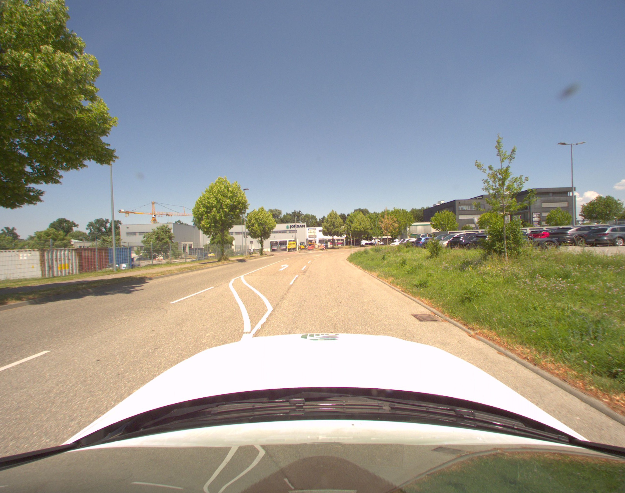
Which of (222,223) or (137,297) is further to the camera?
(222,223)

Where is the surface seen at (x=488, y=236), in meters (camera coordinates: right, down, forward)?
(6.77, -0.33, 9.20)

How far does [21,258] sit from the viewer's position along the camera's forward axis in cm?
1586

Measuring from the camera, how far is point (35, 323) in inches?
191

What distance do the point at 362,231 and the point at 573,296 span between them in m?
57.5

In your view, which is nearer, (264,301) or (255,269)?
(264,301)

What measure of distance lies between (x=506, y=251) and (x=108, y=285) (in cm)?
1460

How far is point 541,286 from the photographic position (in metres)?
5.75

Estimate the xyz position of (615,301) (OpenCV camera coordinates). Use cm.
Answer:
(568, 106, 445)

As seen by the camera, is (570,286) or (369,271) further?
(369,271)

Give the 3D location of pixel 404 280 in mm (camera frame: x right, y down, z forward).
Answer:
(3379, 1357, 8996)

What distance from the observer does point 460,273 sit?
8453mm

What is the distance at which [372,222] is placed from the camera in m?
73.1

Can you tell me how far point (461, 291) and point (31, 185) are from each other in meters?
12.5

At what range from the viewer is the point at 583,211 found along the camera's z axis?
66021 mm

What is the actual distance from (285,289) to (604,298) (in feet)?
25.3

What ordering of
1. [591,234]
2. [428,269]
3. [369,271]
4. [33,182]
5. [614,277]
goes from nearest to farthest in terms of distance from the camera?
1. [614,277]
2. [33,182]
3. [428,269]
4. [369,271]
5. [591,234]

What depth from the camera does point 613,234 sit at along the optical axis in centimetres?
1669

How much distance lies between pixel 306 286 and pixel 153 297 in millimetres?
4887

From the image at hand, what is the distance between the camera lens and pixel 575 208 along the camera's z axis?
77.9 ft

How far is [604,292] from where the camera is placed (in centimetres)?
468

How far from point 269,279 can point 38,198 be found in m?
8.25

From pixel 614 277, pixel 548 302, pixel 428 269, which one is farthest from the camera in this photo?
pixel 428 269
